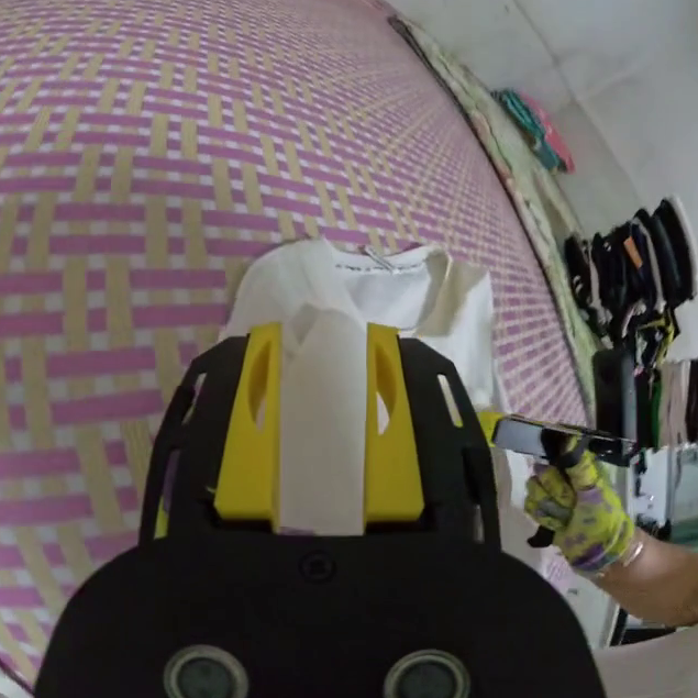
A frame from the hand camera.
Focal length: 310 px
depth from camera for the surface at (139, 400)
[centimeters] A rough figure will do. approx. 15 cm
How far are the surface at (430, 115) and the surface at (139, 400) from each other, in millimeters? approx. 817 mm
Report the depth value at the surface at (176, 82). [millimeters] approx. 207 mm
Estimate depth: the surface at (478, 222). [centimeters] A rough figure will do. approx. 56 cm
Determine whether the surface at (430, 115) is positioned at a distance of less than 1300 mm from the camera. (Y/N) Y
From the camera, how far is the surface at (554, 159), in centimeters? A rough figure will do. approx. 155 cm
